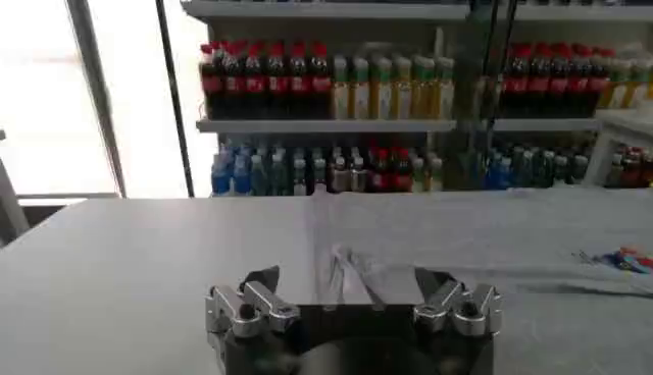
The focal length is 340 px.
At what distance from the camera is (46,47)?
1635mm

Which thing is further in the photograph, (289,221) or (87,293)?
(289,221)

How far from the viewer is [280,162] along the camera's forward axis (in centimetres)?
118.9

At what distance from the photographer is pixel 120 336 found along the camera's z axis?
0.760 ft

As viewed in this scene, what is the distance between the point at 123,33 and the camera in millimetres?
1610

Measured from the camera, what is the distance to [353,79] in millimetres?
1135

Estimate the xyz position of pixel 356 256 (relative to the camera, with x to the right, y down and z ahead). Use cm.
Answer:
(2.8, 6.2, 32.3)

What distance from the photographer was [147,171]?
1.904 meters

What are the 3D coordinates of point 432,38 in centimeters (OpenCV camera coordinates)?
(44.3, -65.1, 141.9)

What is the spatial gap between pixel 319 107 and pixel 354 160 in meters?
0.225

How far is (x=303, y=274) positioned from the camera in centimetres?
29.6

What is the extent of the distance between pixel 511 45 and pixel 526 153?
39.5 centimetres

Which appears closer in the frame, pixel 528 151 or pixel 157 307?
pixel 157 307

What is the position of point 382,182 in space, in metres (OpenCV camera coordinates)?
(0.199, -0.032, 1.229)

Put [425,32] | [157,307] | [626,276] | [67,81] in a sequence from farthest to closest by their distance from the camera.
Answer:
[67,81], [425,32], [626,276], [157,307]

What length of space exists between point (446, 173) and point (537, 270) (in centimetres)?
100.9

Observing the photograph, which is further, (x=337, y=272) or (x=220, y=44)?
(x=220, y=44)

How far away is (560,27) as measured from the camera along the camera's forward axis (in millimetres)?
1385

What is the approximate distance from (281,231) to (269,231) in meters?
0.012

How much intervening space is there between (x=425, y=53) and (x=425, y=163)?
0.515 meters

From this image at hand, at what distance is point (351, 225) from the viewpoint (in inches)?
14.72

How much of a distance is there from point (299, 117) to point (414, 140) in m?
0.524

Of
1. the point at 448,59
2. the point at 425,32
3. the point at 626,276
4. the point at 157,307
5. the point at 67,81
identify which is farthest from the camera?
the point at 67,81
